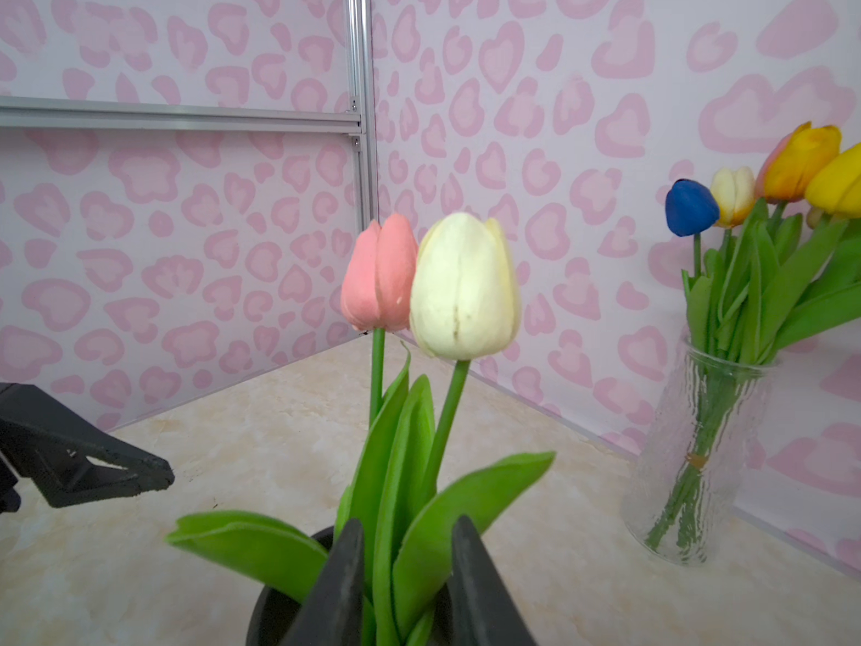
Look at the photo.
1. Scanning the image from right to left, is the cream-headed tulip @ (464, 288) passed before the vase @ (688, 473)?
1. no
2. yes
1
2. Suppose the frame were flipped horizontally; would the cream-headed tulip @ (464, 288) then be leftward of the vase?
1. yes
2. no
2
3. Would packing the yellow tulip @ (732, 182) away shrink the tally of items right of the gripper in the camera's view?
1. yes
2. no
1
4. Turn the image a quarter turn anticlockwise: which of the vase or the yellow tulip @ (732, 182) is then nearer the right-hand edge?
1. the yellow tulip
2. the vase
2
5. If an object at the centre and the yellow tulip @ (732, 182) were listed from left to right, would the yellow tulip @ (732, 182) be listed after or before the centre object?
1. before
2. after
2
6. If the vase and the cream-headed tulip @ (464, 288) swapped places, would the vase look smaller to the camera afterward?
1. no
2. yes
1
